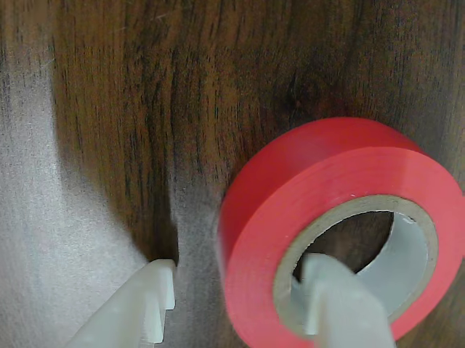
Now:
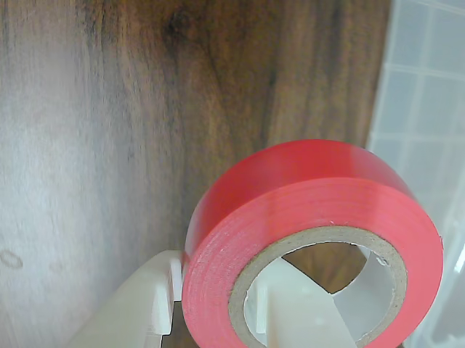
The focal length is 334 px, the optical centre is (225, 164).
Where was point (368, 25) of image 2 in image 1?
out of view
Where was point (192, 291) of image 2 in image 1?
moved
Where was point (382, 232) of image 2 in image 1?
moved
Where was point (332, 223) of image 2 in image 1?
moved
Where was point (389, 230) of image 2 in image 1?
moved
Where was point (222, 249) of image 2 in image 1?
moved
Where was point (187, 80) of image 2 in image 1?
hidden
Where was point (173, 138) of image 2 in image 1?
hidden
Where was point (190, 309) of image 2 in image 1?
moved
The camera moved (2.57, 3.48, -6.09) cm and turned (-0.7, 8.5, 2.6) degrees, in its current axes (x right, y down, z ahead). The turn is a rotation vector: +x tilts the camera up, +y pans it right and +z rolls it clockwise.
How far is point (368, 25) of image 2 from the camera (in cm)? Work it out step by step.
Same point in image 1: out of view, so can't triangulate
Depth by eye: about 15.9 cm
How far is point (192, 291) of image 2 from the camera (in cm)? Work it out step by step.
Same point in image 1: it moved, so can't triangulate
Depth by eye: about 9.4 cm
